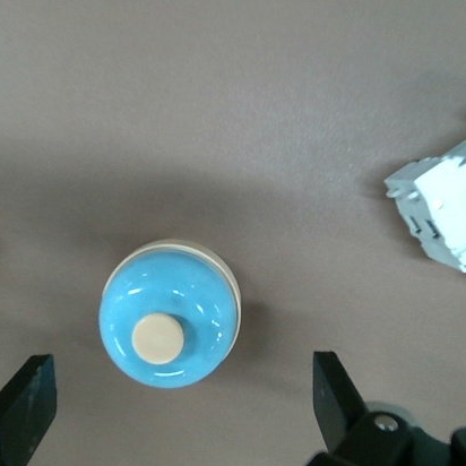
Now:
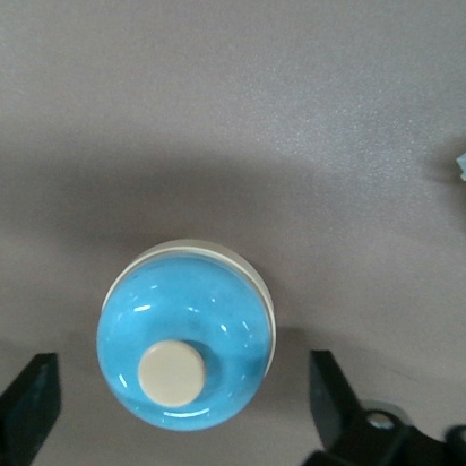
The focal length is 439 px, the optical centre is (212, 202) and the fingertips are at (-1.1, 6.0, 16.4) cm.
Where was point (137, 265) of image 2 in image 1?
[132, 258]
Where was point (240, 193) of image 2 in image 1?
[215, 203]
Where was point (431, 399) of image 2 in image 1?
[365, 370]
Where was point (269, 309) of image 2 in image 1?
[236, 294]
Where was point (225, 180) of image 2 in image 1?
[204, 193]
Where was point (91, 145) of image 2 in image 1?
[97, 162]
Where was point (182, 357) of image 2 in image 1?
[166, 327]
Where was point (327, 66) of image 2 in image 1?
[285, 105]
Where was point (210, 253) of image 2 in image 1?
[190, 250]
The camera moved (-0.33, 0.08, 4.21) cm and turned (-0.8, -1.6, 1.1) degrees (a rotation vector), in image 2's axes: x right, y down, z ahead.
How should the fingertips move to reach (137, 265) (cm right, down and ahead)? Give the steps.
In image 1: (132, 258)
Lens distortion: small
With the camera's turn undone = (132, 258) rotated by (0.8, 1.6, -1.1) degrees = (146, 253)
Disparity in y = 253 - 265 = -12 px
Pixels from centre = 253 - 202 = 51 px
Depth = (focal length * move down - pixels from centre * move ahead) / disparity = (439 * 0.08 - 51 * 4.21) / (-12) = (35.12 - 214.71) / (-12) = -179.59 / (-12) = 15.0 cm
Right of the camera = (x - centre x) * depth / focal length = (137 - 212) * 15.0 / 439 = -2.6 cm
Down from the camera = (y - centre y) * depth / focal length = (265 - 202) * 15.0 / 439 = 2.2 cm
From the fingertips = (right, down, depth) - fingertips = (-2.6, 2.2, 15.0) - (-1.1, 6.0, 16.4) = (-1.5, -3.8, -1.4) cm
Between the fingers? no
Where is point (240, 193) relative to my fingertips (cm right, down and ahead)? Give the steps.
In image 1: (215, 203)
Lens distortion: small
With the camera's turn undone = (215, 203) rotated by (0.8, 1.6, -1.1) degrees = (227, 197)
Disparity in x = 227 - 240 = -13 px
Pixels from centre = 227 - 212 = 15 px
Depth = (focal length * move right - pixels from centre * move ahead) / disparity = (439 * (-0.33) - 15 * 4.21) / (-13) = (-144.87 - 63.15) / (-13) = -208.02 / (-13) = 16.0 cm
Right of the camera = (x - centre x) * depth / focal length = (240 - 212) * 16.0 / 439 = 1.0 cm
Down from the camera = (y - centre y) * depth / focal length = (193 - 202) * 16.0 / 439 = -0.3 cm
From the fingertips = (right, down, depth) - fingertips = (1.0, -0.3, 16.0) - (-1.1, 6.0, 16.4) = (2.1, -6.3, -0.4) cm
Between the fingers? no
